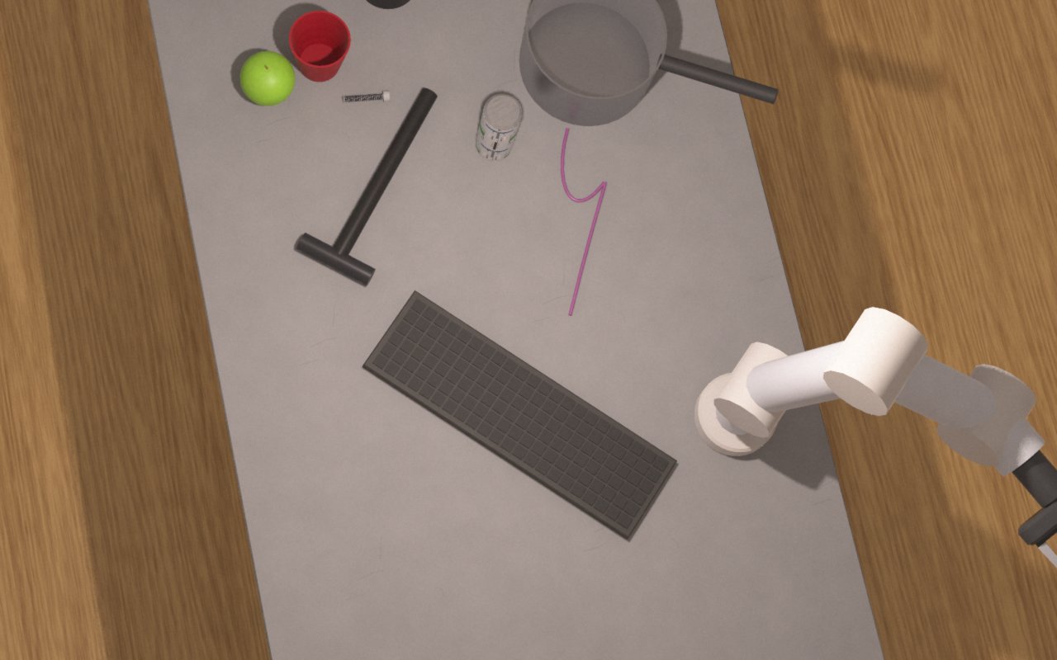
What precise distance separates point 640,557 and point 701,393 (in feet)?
0.794

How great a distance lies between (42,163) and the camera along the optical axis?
360.0cm

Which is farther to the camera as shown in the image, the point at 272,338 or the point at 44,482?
the point at 44,482

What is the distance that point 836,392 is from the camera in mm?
2414

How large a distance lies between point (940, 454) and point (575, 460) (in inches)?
42.13

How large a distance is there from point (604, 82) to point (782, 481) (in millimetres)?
631

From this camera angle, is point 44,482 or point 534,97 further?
point 44,482

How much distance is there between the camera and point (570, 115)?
2926 mm

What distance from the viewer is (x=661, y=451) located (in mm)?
2835

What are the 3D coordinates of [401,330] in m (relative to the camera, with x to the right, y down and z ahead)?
(-0.175, 0.001, 2.834)

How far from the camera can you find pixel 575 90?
9.740 feet

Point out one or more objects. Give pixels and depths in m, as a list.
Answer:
- can [498, 127]: 2.804 m
- bolt [364, 97]: 2.922 m

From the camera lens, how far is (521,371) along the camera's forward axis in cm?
283.8

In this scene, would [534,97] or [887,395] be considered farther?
[534,97]

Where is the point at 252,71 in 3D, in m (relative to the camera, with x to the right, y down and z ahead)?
(-0.384, -0.360, 2.854)

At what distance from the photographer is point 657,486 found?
2821 mm

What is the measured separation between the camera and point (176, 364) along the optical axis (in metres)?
3.535

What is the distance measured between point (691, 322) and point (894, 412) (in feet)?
2.890
